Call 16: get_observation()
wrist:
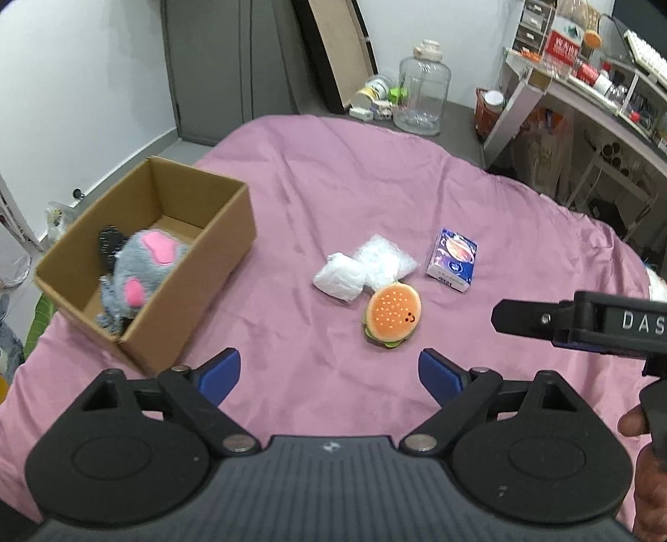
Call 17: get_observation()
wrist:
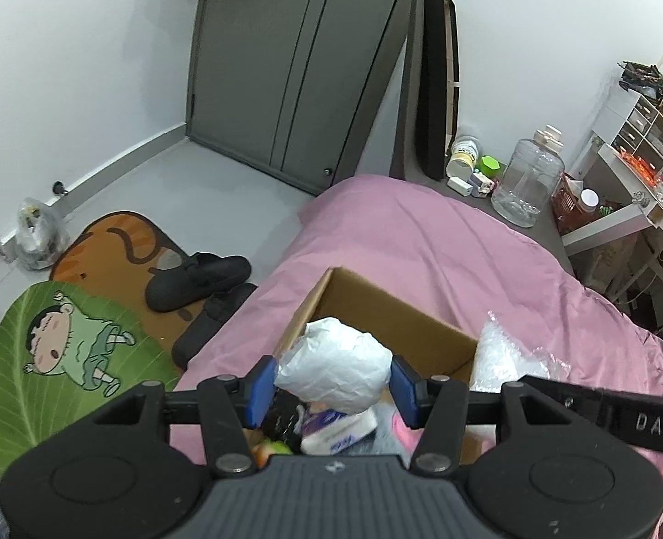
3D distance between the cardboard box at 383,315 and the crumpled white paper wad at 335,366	15.1 centimeters
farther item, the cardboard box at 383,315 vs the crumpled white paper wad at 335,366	the cardboard box
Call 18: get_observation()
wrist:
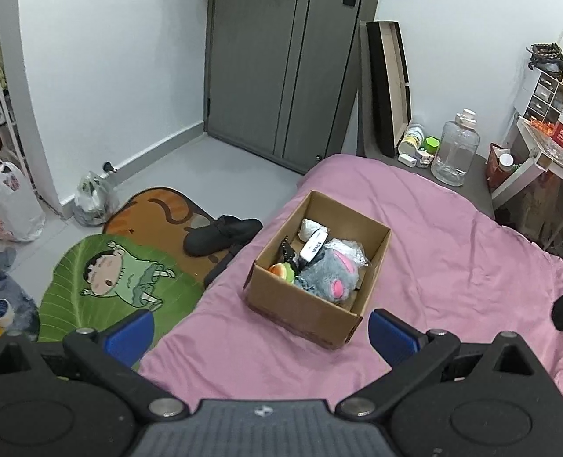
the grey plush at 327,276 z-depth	43.8 centimeters
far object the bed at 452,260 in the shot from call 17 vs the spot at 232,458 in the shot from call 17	the bed at 452,260 in the shot from call 17
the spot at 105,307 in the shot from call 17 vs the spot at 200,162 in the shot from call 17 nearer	the spot at 105,307 in the shot from call 17
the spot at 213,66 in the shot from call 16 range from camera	100.9 centimeters
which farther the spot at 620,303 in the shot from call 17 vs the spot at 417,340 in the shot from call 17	the spot at 620,303 in the shot from call 17
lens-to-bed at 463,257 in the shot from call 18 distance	59.9 centimeters
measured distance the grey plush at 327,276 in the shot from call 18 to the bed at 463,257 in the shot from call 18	35.2 centimeters
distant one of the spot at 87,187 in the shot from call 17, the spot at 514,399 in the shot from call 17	the spot at 87,187 in the shot from call 17
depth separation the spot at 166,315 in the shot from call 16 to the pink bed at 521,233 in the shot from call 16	16.9 centimeters
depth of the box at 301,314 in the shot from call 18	41.4 centimeters
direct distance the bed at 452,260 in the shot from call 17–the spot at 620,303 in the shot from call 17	90.9 centimeters
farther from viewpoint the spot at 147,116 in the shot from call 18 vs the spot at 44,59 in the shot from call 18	the spot at 147,116 in the shot from call 18
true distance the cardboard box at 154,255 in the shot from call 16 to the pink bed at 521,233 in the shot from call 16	45.9 centimeters
